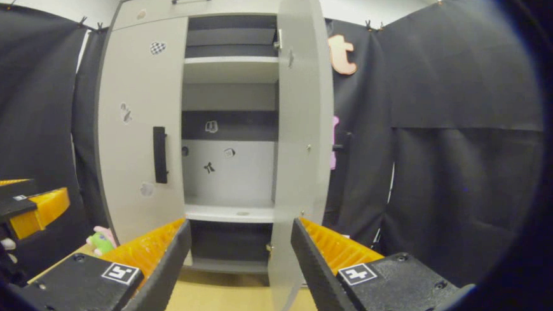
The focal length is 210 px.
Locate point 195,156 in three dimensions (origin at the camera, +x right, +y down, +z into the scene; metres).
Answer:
(-0.307, 0.005, 0.733)

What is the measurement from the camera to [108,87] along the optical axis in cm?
35.5

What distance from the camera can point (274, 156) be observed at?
780 mm

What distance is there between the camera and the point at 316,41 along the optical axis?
182 millimetres

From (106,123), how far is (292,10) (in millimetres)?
508

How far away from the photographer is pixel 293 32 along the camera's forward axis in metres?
0.27

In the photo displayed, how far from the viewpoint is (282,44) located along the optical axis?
36.9 cm

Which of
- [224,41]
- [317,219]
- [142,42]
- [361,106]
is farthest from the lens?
[361,106]

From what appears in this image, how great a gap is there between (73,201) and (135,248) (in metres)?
1.18

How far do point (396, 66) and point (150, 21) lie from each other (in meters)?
1.20

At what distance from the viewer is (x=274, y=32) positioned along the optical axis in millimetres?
531

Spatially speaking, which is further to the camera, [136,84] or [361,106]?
[361,106]

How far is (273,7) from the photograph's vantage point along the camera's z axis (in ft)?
1.27

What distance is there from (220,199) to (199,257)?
26.5 cm

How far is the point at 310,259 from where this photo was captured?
0.348ft

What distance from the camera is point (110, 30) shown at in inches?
12.51

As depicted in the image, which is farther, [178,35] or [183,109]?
[183,109]

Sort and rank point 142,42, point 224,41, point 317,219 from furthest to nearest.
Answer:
point 224,41
point 142,42
point 317,219

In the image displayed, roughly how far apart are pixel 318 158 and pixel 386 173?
1.08 m

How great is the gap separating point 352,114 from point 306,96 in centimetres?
86.7

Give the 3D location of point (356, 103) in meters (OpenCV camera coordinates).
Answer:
(0.439, -0.304, 1.006)

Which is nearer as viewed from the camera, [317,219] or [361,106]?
[317,219]

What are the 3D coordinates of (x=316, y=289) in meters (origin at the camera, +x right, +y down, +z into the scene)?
(0.025, 0.081, 0.086)
